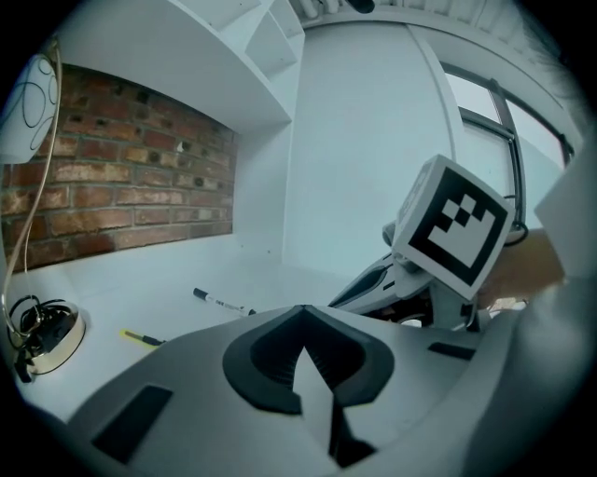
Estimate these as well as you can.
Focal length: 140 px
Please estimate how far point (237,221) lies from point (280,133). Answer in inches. 14.4 in
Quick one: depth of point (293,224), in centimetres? 46.1 cm
